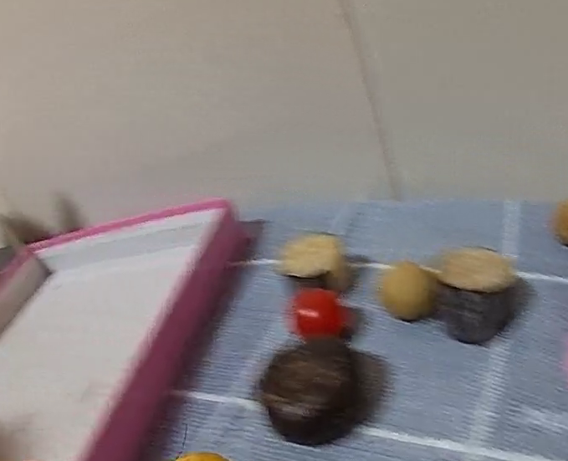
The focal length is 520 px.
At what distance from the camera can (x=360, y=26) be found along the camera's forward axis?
0.294m

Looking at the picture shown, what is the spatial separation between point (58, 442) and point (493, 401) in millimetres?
201

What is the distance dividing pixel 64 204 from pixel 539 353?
0.434m

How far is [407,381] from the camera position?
0.654ft

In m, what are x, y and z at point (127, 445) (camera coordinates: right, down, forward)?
(-0.065, 0.089, 0.195)

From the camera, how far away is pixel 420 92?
0.301 m

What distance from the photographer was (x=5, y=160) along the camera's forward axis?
47.1 cm

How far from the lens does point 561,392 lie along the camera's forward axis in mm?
172

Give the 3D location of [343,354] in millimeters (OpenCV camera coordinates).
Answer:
(23, 46, 190)

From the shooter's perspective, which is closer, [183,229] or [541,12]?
[541,12]

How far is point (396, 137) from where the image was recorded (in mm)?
324

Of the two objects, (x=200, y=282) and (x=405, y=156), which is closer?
(x=200, y=282)

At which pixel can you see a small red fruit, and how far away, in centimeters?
(317, 312), 22.2 centimeters

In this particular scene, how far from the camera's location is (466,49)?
10.83 inches

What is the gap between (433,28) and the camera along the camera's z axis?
27.7cm

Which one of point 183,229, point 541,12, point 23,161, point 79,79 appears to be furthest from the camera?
point 23,161

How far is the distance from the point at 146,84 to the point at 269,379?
26.4 centimetres

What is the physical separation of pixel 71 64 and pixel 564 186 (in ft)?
1.187
